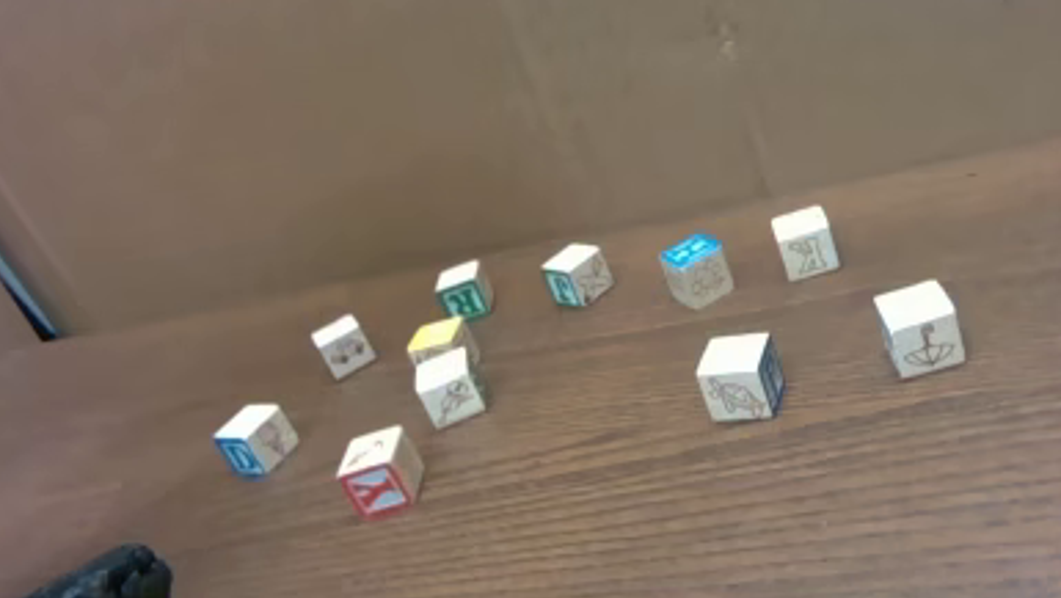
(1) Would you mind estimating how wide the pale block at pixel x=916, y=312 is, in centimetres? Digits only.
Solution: 3.2
